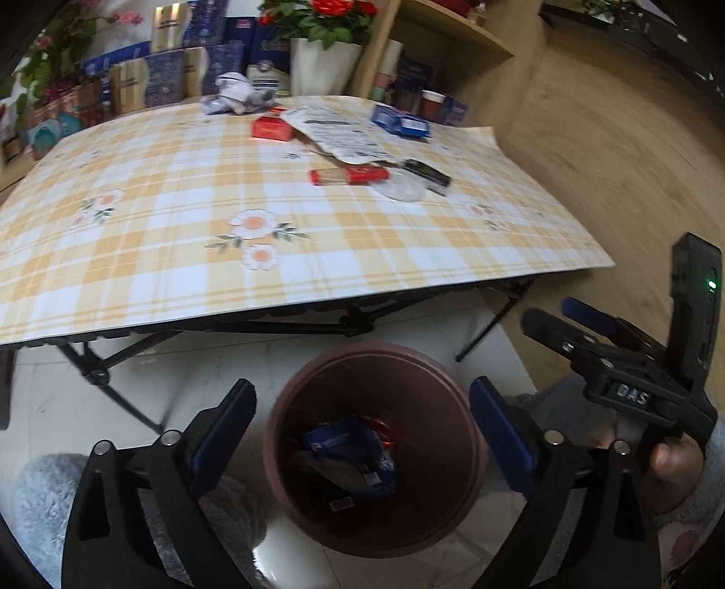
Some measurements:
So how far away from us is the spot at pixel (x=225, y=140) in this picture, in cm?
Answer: 29.1
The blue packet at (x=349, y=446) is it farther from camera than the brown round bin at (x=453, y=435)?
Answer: Yes.
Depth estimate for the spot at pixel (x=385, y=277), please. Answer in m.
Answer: 0.199
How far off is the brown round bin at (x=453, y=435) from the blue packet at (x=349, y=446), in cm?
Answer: 16.0
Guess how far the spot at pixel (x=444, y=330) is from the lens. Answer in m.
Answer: 0.854
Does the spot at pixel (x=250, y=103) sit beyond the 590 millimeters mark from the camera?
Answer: No.
